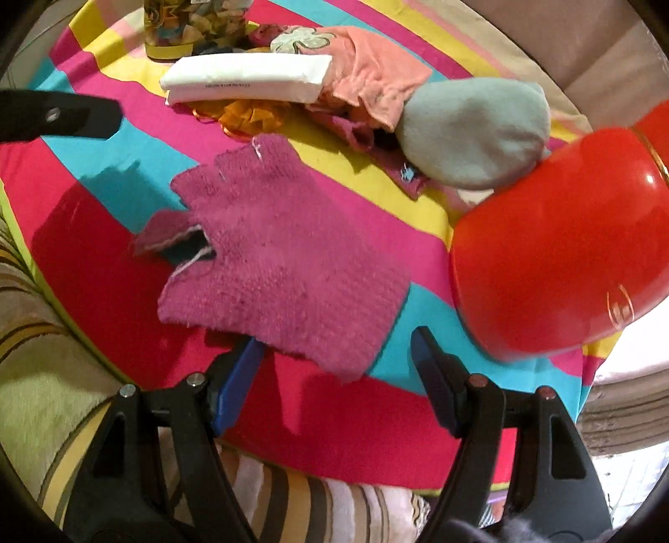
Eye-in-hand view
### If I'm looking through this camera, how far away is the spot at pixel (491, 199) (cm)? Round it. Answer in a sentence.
The camera is separated from the spot at pixel (491, 199) by 15 cm.

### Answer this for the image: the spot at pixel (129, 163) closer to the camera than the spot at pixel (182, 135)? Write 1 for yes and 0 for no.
1

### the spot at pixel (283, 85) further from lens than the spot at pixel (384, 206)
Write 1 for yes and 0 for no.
0

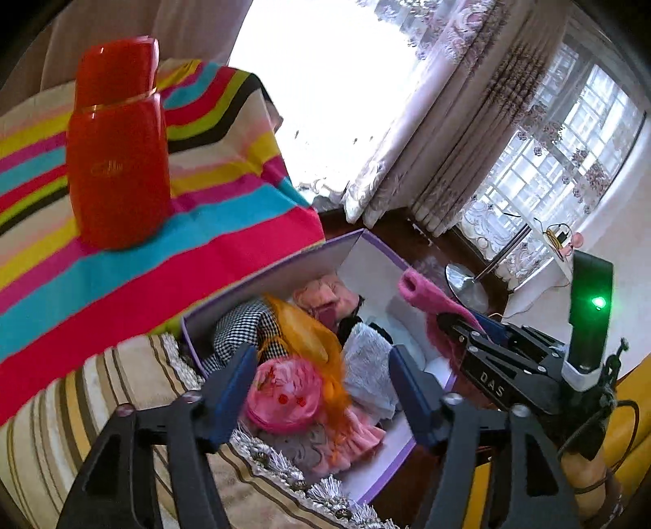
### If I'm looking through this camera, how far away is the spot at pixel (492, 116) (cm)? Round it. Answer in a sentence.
The camera is separated from the spot at pixel (492, 116) by 97 cm.

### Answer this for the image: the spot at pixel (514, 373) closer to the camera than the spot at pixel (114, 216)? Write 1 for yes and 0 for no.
1

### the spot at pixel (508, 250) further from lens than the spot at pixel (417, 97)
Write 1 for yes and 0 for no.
1

